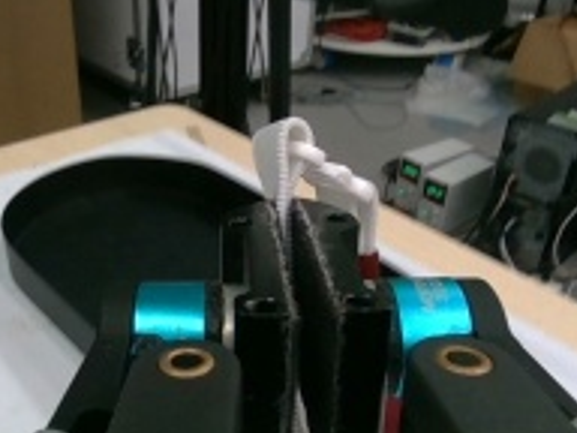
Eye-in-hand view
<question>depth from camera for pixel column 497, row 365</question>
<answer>2.7 in.</answer>
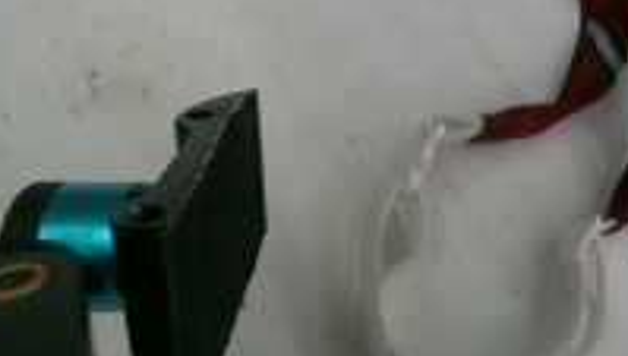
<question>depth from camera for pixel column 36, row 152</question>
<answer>6.6 in.</answer>
